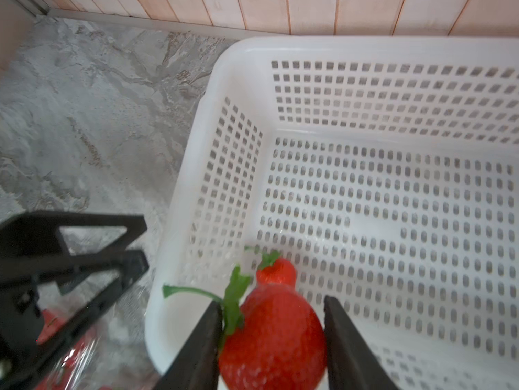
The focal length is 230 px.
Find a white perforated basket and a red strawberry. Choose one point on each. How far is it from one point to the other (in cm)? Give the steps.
White perforated basket: pixel (418, 162), depth: about 26.3 cm
Red strawberry: pixel (276, 271), depth: about 22.7 cm
Difference in the image plane: about 19.2 cm
Depth difference = 26.3 - 22.7 = 3.6 cm
Distance = sqrt(difference in the image plane^2 + depth difference^2) = sqrt(19.2^2 + 3.6^2) = 19.5 cm
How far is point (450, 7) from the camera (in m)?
0.263
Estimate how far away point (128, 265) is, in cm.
13.6
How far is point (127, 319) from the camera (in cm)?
28.5
